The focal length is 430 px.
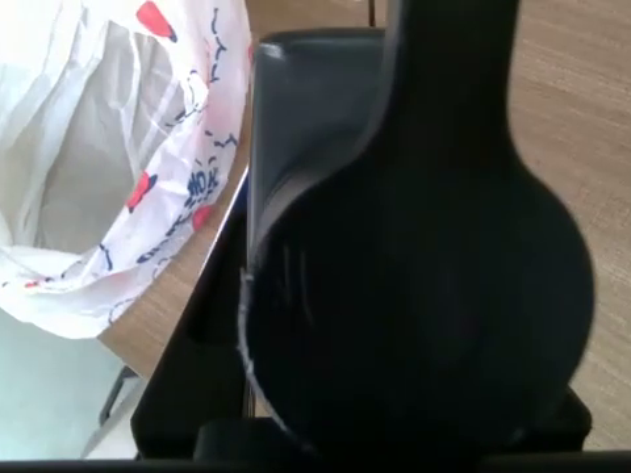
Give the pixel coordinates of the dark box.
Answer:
(317, 107)

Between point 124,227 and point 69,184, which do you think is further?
point 69,184

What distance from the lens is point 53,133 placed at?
399mm

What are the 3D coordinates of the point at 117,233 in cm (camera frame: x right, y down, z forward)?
(-13.2, -0.2, 28.0)

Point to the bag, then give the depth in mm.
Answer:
(95, 157), 391 mm

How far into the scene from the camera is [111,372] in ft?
3.75

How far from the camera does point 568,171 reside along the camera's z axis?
0.31 metres

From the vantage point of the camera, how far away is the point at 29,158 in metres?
0.40

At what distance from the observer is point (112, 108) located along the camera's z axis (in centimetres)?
39.5

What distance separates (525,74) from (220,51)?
22.7cm

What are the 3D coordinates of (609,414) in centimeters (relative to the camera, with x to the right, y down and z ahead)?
(18.3, 11.1, 27.9)

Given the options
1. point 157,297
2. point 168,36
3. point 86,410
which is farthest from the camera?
point 86,410

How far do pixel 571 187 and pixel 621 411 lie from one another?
147mm

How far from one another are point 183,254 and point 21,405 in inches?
46.67

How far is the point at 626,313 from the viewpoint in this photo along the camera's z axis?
0.29 meters

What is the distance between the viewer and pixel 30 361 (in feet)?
3.90

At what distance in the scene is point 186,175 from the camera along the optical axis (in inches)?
11.50

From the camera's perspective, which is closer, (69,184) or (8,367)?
(69,184)

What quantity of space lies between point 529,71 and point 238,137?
22.6 centimetres
